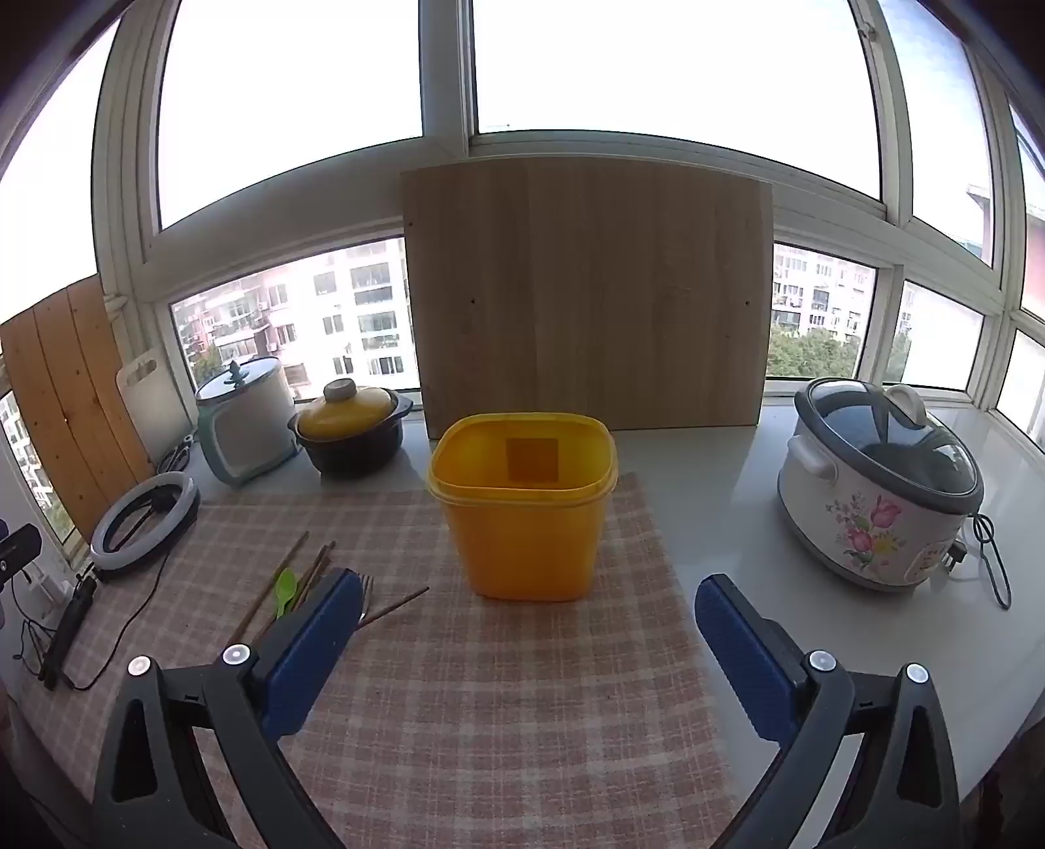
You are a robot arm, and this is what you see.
Of the yellow-lidded pot at pixel (346, 411) and the yellow container, the one sitting further away is the yellow-lidded pot.
To fit around the yellow container, the fingers should spread 11.8 cm.
Tip to tip, the yellow container measures about 17.1 cm.
